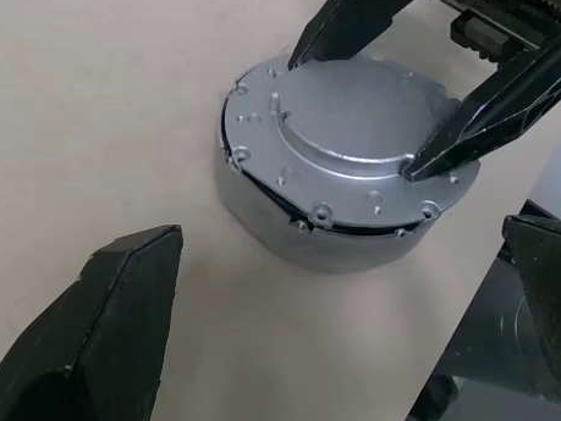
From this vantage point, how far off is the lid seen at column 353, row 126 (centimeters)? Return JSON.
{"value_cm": 16.0}
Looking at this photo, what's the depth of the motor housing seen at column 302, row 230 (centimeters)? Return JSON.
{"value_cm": 15.2}
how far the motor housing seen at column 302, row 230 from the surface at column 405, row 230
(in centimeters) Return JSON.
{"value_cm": 3.2}
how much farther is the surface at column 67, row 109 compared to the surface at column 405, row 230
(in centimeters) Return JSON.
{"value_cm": 3.7}
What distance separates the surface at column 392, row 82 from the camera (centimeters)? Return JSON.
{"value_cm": 17.6}
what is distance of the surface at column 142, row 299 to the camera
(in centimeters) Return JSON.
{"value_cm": 7.9}
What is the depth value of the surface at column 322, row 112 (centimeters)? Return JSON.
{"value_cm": 16.4}
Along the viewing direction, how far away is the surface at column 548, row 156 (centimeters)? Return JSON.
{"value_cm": 22.9}
